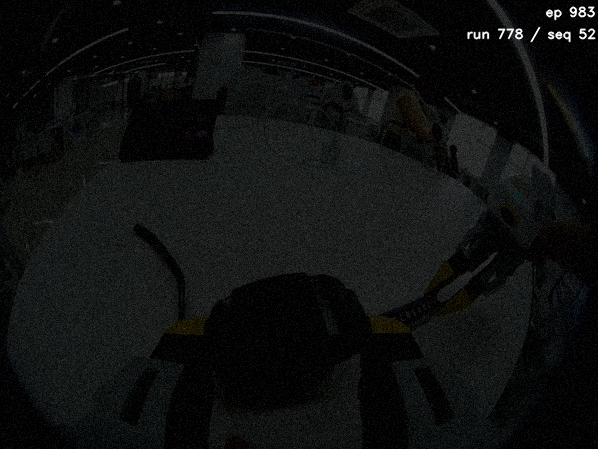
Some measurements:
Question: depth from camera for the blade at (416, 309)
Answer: It's 17.4 centimetres away.

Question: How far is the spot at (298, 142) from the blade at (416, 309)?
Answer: Looks like 61.0 centimetres.

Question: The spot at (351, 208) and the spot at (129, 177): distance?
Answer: Looks like 44.1 centimetres.

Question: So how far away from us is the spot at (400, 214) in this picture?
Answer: About 37.8 centimetres.

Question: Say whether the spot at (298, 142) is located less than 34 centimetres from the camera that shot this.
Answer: no

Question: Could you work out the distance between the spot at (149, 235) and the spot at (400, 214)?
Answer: 43.9 centimetres or so.

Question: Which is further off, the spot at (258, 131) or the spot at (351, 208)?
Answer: The spot at (258, 131) is farther.

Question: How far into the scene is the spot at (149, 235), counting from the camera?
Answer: I'd say 18.4 centimetres.

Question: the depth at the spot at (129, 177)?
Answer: It's 28.4 centimetres away.

